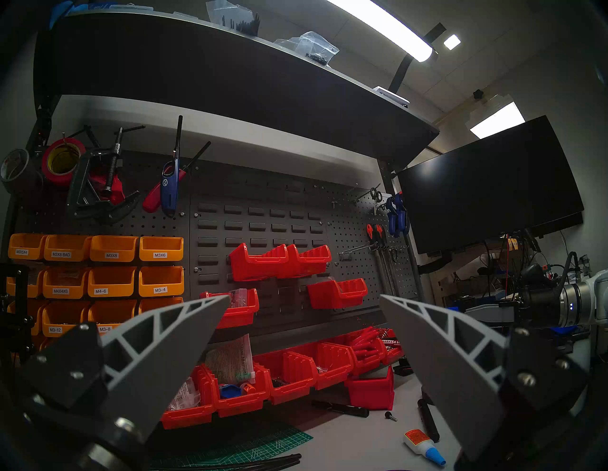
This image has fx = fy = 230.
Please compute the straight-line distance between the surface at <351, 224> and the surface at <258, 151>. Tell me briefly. 48.4 cm or so.
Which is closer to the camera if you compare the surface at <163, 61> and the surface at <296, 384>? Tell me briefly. The surface at <296, 384>, I think.
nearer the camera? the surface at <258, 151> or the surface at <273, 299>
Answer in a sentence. That would be the surface at <273, 299>.
